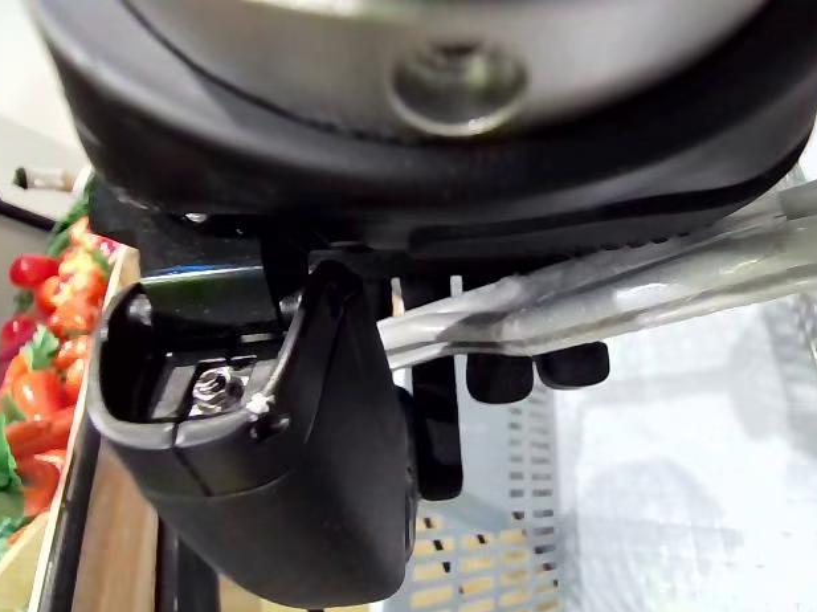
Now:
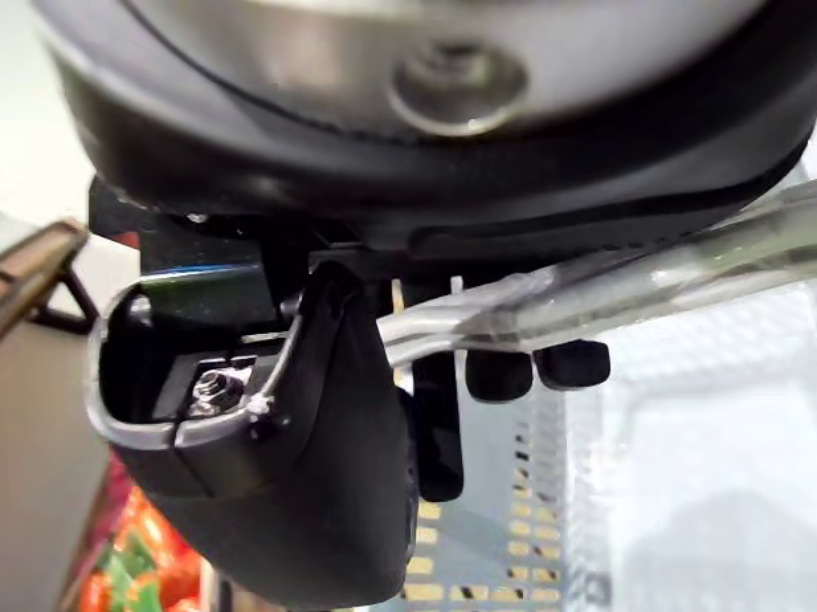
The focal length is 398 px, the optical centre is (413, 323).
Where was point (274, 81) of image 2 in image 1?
moved
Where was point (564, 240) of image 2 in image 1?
on the gripper
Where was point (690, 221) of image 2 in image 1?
on the gripper
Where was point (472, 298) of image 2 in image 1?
moved
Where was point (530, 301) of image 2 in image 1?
moved
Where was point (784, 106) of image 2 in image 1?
on the gripper
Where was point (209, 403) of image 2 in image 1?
on the gripper
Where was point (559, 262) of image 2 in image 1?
on the gripper
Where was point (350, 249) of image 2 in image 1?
on the gripper
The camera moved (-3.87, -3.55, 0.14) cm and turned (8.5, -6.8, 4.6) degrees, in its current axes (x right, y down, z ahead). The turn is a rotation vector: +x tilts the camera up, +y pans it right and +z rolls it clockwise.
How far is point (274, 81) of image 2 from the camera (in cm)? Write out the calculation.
Match in image 1: it moved, so can't triangulate
Estimated depth ≈ 4.3 cm
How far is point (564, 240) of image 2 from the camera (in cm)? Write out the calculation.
Match in image 1: it moves with the camera, so can't triangulate
Estimated depth ≈ 6.3 cm
